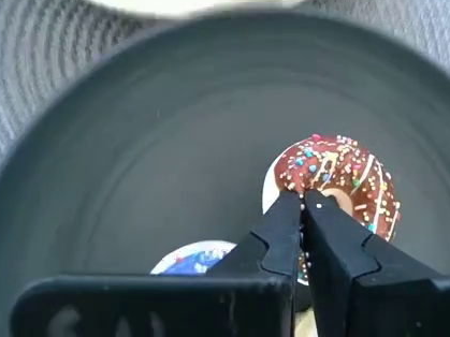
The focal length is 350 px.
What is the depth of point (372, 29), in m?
0.128
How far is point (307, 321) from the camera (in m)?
0.120
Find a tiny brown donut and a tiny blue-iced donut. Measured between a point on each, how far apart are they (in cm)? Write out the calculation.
Tiny brown donut: pixel (328, 165), depth ≈ 11.1 cm
Tiny blue-iced donut: pixel (190, 261), depth ≈ 10.9 cm
Offset in the image plane ≈ 5.3 cm
Depth offset = 11.1 − 10.9 = 0.2 cm
Total distance = √(offset in the image plane² + depth offset²) = √(5.3² + 0.2²) = 5.3 cm
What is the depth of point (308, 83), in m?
0.141
